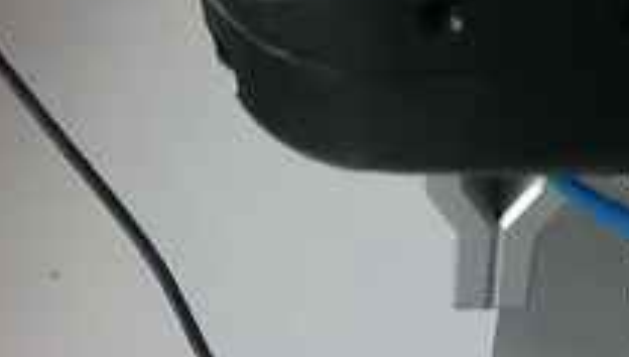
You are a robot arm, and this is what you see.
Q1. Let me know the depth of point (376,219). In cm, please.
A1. Around 127.6 centimetres

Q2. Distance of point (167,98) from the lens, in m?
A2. Around 1.570 metres

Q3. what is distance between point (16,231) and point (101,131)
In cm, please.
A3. Around 21.1 centimetres

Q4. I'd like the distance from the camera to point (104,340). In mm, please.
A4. Around 1319 millimetres

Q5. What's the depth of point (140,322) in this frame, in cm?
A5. Around 131.3 centimetres

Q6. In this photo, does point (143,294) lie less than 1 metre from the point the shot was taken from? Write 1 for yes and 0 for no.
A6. 0

